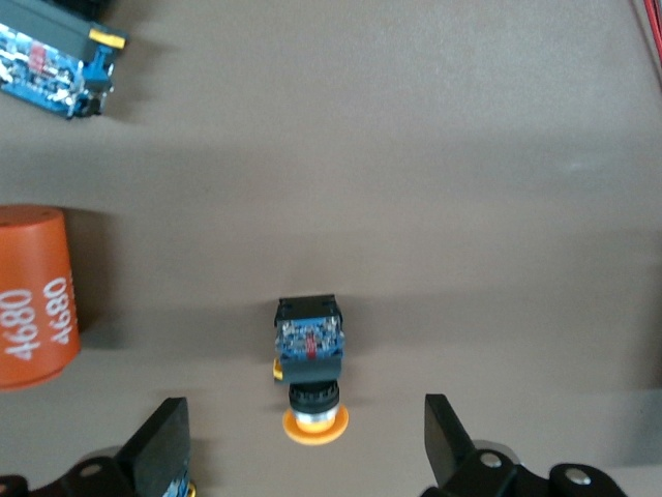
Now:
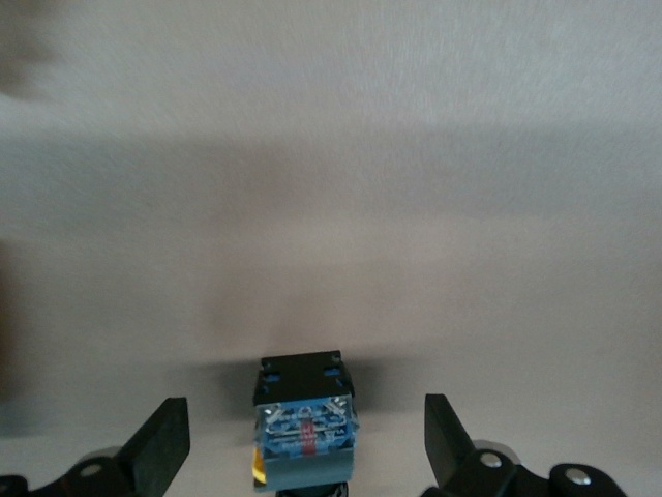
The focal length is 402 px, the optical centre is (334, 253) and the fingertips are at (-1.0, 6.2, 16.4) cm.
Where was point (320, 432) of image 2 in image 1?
[319, 343]
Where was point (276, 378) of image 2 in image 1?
[289, 309]
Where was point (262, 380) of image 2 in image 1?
[280, 310]
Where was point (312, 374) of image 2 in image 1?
[314, 306]
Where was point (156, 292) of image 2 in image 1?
[209, 250]
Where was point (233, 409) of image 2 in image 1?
[259, 335]
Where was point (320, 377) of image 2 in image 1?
[319, 307]
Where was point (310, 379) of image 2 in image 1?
[313, 308]
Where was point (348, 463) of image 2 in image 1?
[337, 366]
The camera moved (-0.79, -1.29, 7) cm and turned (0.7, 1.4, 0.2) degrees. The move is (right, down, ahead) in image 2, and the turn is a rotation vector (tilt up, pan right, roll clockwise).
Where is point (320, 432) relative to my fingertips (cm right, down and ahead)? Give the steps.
Match in image 1: (319, 343)
Lens distortion: small
With the camera's turn undone = (319, 343) rotated by (-0.7, -1.4, -0.2) degrees = (309, 348)
Shift in y = 348 - 432 = -84 px
Pixels from centre = 348 - 253 = 95 px
Depth = (focal length × move down - pixels from centre × move ahead) / shift = (402 × (-1.29) - 95 × 7) / (-84) = (-518.58 - 665) / (-84) = -1183.58 / (-84) = 14.1 cm
Right of the camera = (x - centre x) × depth / focal length = (320 - 334) × 14.1 / 402 = -0.5 cm
Down from the camera = (y - centre y) × depth / focal length = (432 - 253) × 14.1 / 402 = 6.3 cm
From the fingertips = (right, down, depth) - fingertips = (-0.5, 6.3, 14.1) - (-1.0, 6.2, 16.4) = (0.5, 0.1, -2.3) cm
Between the fingers? yes
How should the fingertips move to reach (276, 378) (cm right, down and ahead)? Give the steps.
Match in image 1: (289, 309)
Lens distortion: small
With the camera's turn undone = (289, 309) rotated by (-0.7, -1.4, -0.2) degrees = (279, 314)
Shift in y = 314 - 378 = -64 px
Pixels from centre = 314 - 253 = 61 px
Depth = (focal length × move down - pixels from centre × move ahead) / shift = (402 × (-1.29) - 61 × 7) / (-64) = (-518.58 - 427) / (-64) = -945.58 / (-64) = 14.8 cm
Right of the camera = (x - centre x) × depth / focal length = (276 - 334) × 14.8 / 402 = -2.1 cm
Down from the camera = (y - centre y) × depth / focal length = (378 - 253) × 14.8 / 402 = 4.6 cm
From the fingertips = (right, down, depth) - fingertips = (-2.1, 4.6, 14.8) - (-1.0, 6.2, 16.4) = (-1.1, -1.6, -1.6) cm
Between the fingers? maybe
